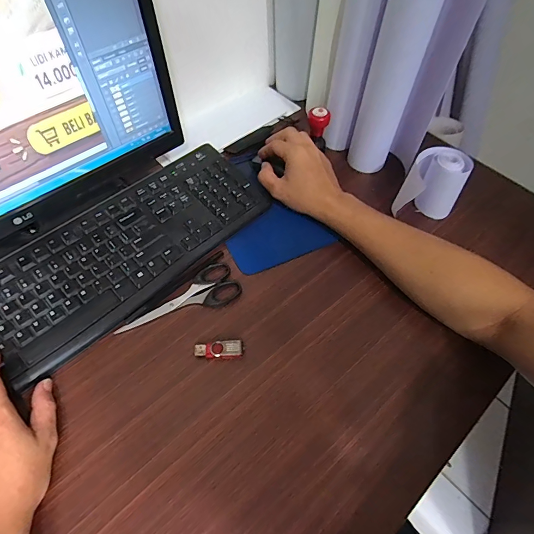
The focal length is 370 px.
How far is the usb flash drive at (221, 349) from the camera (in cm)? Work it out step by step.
Opposite edges: (193, 351), (243, 348)
Real size across the line of sight ≈ 5.6 cm
Apparent size = √((243 - 193)² + (351 - 348)²) = 50 px
Distance = focal length × real size / apparent size = 370 × 5.6 / 50 = 41.4 cm
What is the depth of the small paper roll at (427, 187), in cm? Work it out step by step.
Opposite edges: (393, 215), (471, 159)
Real size across the line of sight ≈ 13.5 cm
Apparent size = √((471 - 393)² + (215 - 159)²) = 96 px
Distance = focal length × real size / apparent size = 370 × 13.5 / 96 = 52.0 cm
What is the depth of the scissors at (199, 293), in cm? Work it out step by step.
Opposite edges: (115, 334), (226, 265)
Real size across the line of sight ≈ 15.9 cm
Apparent size = √((226 - 115)² + (334 - 265)²) = 131 px
Distance = focal length × real size / apparent size = 370 × 15.9 / 131 = 44.9 cm
